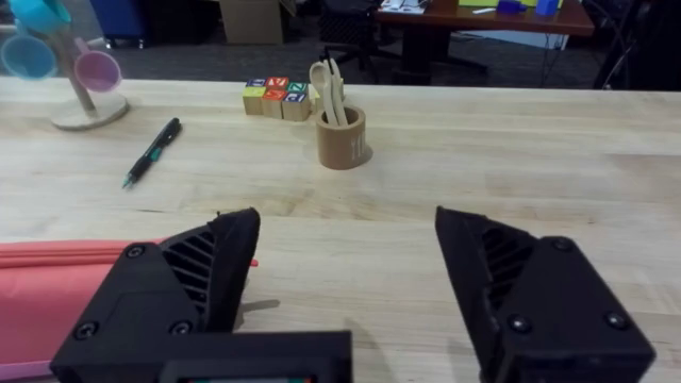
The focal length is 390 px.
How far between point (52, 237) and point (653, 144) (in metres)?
0.710

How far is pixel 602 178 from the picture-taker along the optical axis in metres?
0.450

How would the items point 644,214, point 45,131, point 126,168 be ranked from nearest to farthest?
point 644,214 < point 126,168 < point 45,131

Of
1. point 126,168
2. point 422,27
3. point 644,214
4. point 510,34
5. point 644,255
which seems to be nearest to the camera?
point 644,255

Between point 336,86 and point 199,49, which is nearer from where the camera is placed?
point 336,86

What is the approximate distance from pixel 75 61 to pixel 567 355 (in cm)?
63.7

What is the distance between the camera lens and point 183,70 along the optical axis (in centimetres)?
274.4

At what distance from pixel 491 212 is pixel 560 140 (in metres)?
0.186

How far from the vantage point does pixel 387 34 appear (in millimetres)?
3109

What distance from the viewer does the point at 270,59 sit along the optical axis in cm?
288.9

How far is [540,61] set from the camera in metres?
2.717

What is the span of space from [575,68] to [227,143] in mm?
2808

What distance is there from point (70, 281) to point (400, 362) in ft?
0.757

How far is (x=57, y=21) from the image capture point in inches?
18.25

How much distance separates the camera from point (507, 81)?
2.488m

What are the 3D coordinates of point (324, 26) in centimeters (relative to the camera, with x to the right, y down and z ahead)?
(-15.5, -117.1, 284.1)

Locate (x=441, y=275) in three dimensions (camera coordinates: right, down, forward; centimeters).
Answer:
(8.5, 7.9, 34.7)

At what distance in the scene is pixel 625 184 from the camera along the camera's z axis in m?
0.441

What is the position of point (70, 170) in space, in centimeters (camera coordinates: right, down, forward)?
(-33.3, -1.9, 47.1)

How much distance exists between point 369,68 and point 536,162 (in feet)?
7.702

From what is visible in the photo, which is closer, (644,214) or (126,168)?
(644,214)

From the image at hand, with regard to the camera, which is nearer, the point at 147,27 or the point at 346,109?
the point at 346,109

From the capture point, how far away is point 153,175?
0.464 meters
